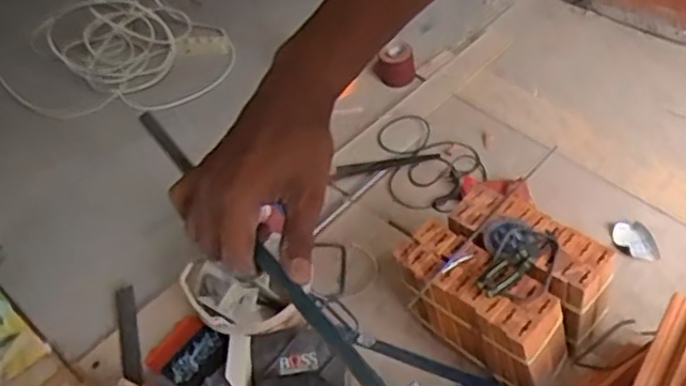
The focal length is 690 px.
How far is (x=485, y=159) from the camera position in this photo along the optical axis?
1.83 metres

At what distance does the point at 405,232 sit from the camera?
1.71 m

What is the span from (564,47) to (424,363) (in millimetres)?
1160

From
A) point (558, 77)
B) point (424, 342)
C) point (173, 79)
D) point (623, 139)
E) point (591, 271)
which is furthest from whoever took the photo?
point (173, 79)

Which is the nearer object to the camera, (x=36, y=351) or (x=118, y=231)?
(x=36, y=351)

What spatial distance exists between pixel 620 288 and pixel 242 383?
82.0cm

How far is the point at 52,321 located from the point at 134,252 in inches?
9.74

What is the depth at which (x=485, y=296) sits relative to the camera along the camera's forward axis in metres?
1.29

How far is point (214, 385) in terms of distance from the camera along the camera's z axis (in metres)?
1.42

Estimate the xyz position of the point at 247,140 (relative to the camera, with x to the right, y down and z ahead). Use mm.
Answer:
(-60, -34, 451)

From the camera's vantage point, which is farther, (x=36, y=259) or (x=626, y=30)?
(x=626, y=30)

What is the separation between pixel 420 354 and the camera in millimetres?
1529

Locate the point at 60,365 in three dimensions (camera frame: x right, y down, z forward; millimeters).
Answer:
(-629, 387, 1621)

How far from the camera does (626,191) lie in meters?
1.68

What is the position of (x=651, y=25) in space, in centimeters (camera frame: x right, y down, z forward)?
(98.2, -53.4, 209.9)

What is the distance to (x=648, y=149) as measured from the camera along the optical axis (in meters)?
1.78

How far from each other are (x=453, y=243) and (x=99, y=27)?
1.55 m

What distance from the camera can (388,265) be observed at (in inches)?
65.19

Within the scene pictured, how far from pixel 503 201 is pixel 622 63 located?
871 mm

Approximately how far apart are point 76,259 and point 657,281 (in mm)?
1422

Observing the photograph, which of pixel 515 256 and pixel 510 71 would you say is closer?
pixel 515 256

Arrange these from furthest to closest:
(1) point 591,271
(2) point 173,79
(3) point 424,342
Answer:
(2) point 173,79 > (3) point 424,342 > (1) point 591,271

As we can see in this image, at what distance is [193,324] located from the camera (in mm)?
1603
